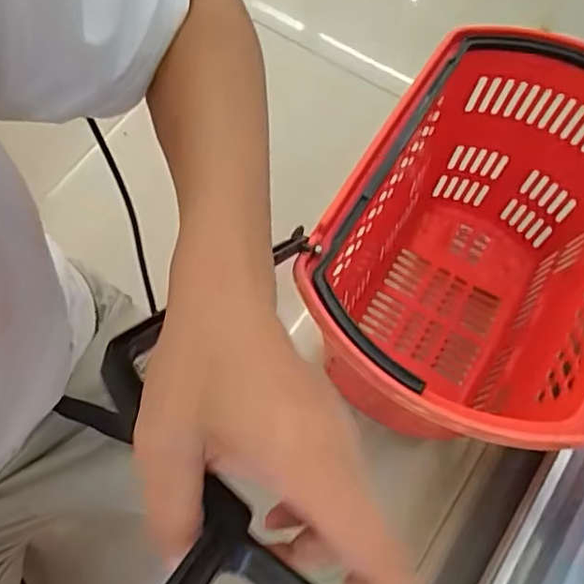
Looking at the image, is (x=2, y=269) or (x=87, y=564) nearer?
(x=2, y=269)

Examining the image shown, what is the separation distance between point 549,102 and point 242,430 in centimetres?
69.8

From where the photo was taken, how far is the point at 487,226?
96.3 cm

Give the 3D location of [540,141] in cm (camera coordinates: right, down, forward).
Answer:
(31.6, -19.4, 81.6)

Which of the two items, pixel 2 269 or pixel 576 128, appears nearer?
pixel 2 269

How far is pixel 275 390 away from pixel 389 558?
71mm

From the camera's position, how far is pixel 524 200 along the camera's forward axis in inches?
35.69

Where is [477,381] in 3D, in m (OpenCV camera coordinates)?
(0.250, 0.121, 0.867)

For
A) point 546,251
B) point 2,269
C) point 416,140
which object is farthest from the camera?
point 546,251

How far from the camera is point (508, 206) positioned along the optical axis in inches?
36.60

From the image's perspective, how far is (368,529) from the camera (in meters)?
0.22

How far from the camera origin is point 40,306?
1.226ft

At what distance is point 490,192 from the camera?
0.93 m

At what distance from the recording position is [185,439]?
0.23 meters

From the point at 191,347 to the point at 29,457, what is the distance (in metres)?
0.33

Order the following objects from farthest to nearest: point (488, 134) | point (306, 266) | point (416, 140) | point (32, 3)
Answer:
1. point (488, 134)
2. point (416, 140)
3. point (306, 266)
4. point (32, 3)

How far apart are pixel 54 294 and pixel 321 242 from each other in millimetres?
293

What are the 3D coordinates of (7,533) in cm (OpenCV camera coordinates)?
(-23.6, 20.0, 49.1)

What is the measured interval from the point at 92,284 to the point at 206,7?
1.034 feet

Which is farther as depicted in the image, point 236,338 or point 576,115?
point 576,115

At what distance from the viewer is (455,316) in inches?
35.85

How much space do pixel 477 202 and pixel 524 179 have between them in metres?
0.08

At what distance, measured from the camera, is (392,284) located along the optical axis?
0.92 metres
